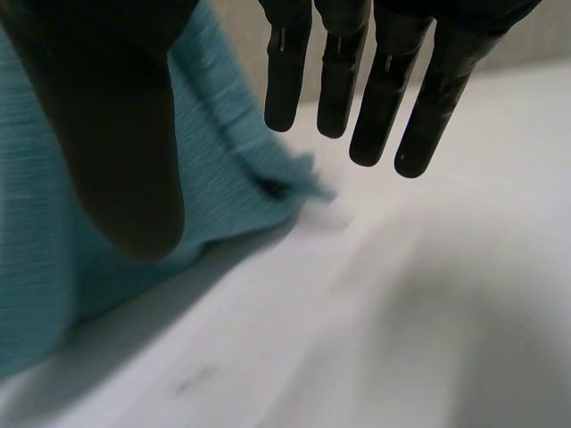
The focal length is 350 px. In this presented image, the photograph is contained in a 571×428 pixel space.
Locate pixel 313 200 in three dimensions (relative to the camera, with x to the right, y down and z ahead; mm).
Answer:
(34, -12, 389)

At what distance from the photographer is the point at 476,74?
2.031ft

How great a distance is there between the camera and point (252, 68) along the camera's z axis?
0.887m

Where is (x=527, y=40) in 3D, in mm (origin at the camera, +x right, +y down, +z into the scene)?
(398, -277, 564)

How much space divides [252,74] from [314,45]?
197mm

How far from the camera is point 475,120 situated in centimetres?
45.6

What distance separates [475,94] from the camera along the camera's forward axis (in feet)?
1.764

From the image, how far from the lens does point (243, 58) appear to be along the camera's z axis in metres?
0.884

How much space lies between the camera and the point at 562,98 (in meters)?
0.439

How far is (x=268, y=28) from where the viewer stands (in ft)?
2.626

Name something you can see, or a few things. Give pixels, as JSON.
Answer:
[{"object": "towel", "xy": [233, 170]}]

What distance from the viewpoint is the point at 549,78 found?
0.504 metres
